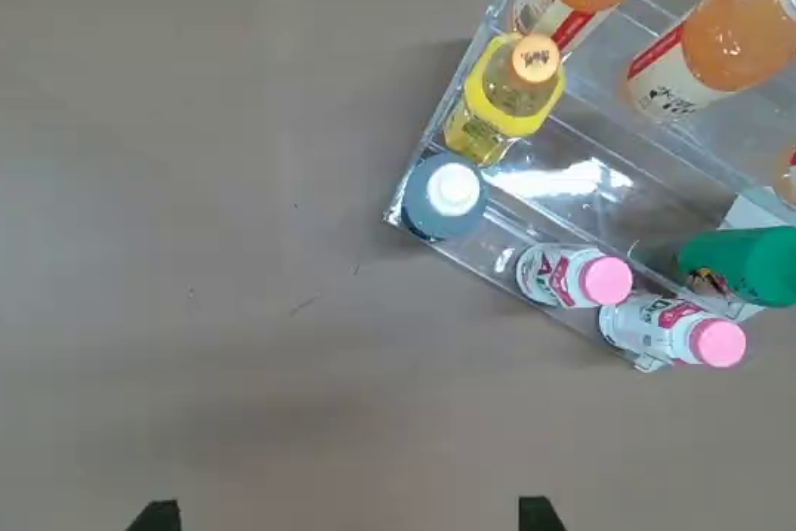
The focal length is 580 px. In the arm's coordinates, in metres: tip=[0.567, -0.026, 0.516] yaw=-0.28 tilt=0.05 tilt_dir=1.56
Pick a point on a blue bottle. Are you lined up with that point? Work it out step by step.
Blue bottle: pixel (447, 195)
Spot straight below the gripper: (386, 318)
Offset right in the picture ≈ 0.050 m
Offset up in the picture ≈ 0.114 m
Picture right, in the arm's axes = (cos(yaw), sin(yaw)) = (cos(-0.28), sin(-0.28)) = (0.961, -0.276)
Picture up, in the arm's axes = (-sin(yaw), cos(yaw)) = (0.276, 0.961)
Move = offset right * picture right + offset up * picture up = 0.050 * (0.961, -0.276) + 0.114 * (0.276, 0.961) = (0.080, 0.096) m
Target = tip + move = (0.567, -0.026) + (0.080, 0.096) = (0.647, 0.070) m
Distance to move = sqrt(0.080^2 + 0.096^2) = 0.125 m
Lined up (within 0.02 m)? 0.125 >= 0.02, so no
